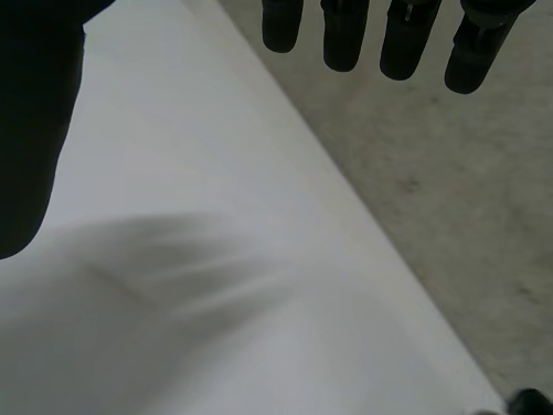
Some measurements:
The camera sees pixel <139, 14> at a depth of 44.7 centimetres.
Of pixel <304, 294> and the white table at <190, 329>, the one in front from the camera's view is the white table at <190, 329>.
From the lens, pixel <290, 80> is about 72.1 centimetres away.
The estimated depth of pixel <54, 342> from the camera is 16.6 centimetres.
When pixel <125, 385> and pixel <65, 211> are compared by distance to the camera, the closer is pixel <125, 385>.
